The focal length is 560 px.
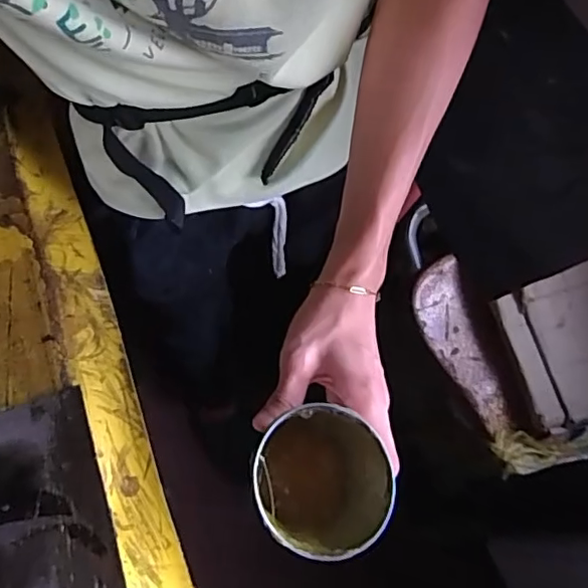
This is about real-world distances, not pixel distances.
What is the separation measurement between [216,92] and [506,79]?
0.269 meters

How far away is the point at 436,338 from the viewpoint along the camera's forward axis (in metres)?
0.848

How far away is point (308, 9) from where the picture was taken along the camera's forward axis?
26.9 centimetres

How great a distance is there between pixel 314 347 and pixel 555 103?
1.013ft

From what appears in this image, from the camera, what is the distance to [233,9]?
255 mm

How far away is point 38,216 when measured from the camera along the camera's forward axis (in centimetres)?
52.6

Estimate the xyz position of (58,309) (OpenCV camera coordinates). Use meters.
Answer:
(-0.218, 0.011, 0.495)

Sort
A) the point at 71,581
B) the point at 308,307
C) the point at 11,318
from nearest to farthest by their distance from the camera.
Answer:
1. the point at 308,307
2. the point at 71,581
3. the point at 11,318

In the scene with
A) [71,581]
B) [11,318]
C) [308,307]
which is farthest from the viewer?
[11,318]

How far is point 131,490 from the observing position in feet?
1.578

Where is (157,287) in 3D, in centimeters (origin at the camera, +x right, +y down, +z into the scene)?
(-17.7, -1.3, 69.3)

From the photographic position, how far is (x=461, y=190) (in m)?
0.609

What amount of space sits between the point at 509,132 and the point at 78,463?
47.9 cm

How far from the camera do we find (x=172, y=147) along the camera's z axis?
475 millimetres

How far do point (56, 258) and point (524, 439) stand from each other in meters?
0.661

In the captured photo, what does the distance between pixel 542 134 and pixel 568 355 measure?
41.9cm

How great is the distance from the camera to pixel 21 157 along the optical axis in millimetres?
546

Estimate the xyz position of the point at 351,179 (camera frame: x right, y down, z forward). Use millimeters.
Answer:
(37, -84, 394)

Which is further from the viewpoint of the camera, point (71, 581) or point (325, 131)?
point (325, 131)

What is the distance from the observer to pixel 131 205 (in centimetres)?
53.1

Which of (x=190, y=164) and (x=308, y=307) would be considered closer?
(x=308, y=307)

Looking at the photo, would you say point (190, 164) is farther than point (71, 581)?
Yes

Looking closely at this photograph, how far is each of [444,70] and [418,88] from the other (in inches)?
0.84
